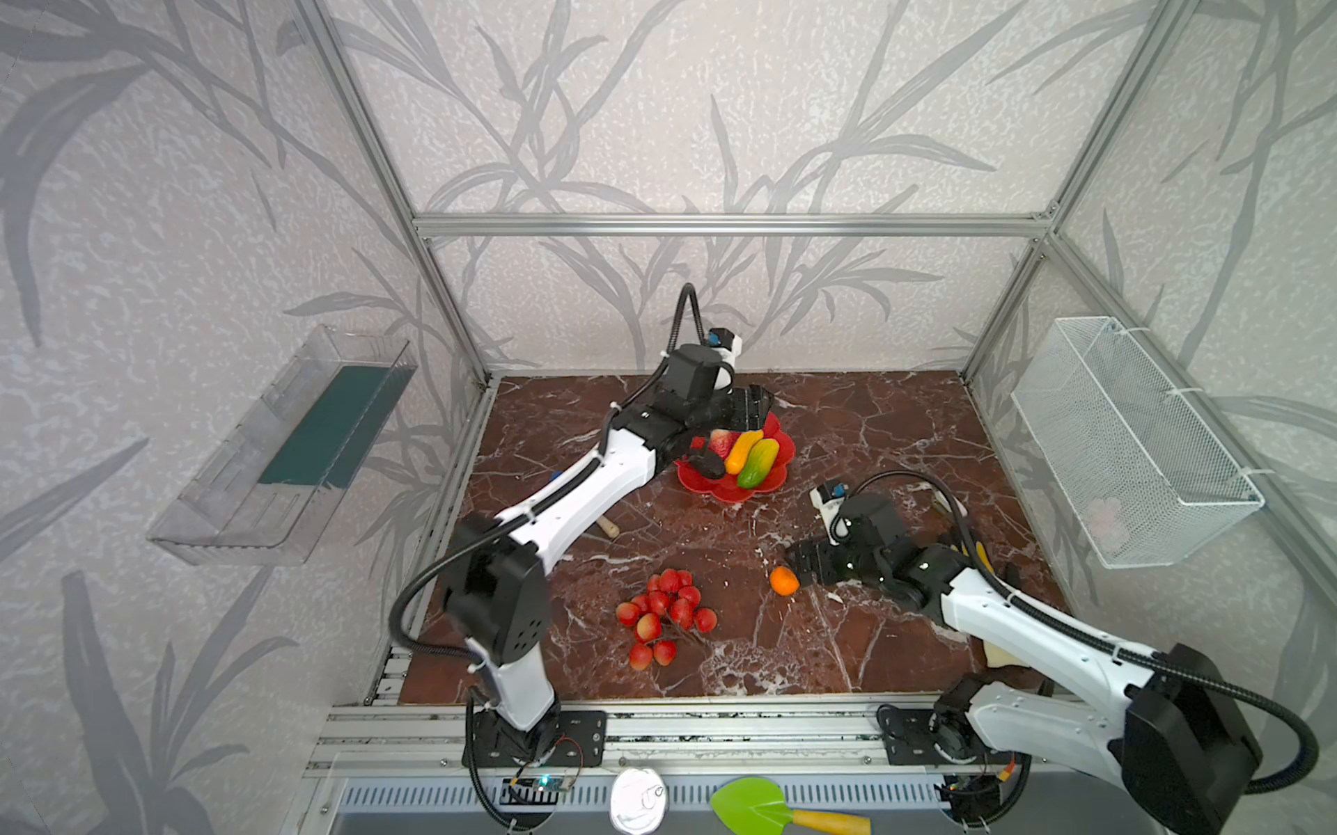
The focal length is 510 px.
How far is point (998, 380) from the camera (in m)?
1.188
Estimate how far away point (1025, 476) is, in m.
1.092
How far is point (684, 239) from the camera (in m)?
1.010
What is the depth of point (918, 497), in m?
1.030
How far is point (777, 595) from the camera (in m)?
0.886
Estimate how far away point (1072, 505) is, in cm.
78.7
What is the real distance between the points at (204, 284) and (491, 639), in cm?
52.7
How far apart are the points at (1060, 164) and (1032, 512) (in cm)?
66.3
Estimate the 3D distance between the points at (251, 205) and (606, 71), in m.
0.520
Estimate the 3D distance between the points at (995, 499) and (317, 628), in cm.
119.9
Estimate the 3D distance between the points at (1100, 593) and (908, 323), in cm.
63.8
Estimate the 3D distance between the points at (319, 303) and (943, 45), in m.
1.012
